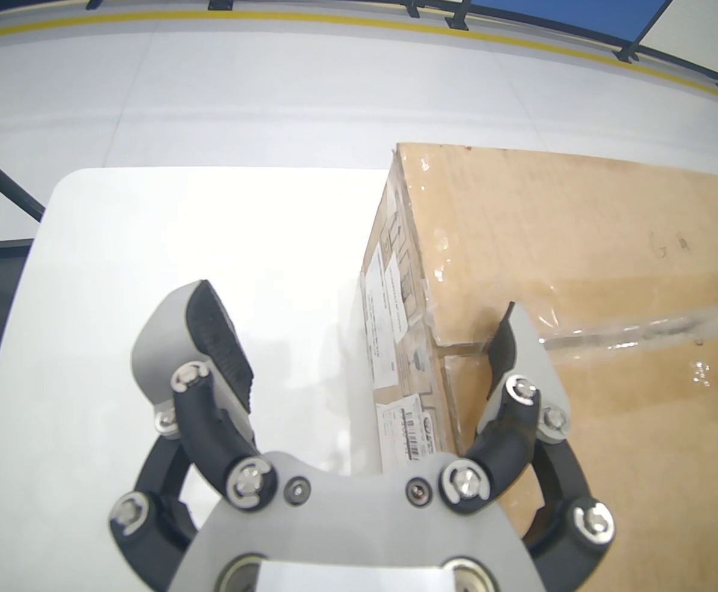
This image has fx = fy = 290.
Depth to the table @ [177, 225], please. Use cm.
around 30.0 centimeters
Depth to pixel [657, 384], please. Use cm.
around 12.5 centimeters
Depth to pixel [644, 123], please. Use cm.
around 166.3 centimeters
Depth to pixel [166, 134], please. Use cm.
around 111.9 centimeters
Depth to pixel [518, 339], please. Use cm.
around 9.6 centimeters
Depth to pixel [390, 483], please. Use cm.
around 6.3 centimeters
